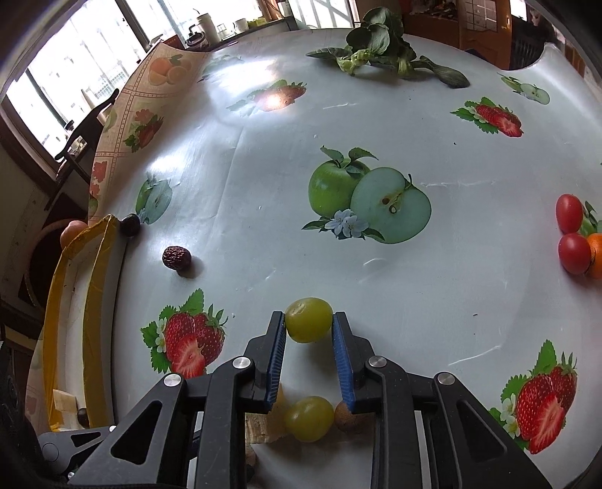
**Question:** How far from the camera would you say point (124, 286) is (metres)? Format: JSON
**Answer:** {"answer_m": 0.198}

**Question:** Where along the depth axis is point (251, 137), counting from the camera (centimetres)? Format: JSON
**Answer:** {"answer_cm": 20.6}

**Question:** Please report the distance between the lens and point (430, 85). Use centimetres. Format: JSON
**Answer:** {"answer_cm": 18.4}

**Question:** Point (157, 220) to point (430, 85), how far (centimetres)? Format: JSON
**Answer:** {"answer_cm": 35.3}

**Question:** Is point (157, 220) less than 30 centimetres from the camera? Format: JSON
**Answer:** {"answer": true}

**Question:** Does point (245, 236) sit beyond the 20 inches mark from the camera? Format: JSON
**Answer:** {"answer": false}

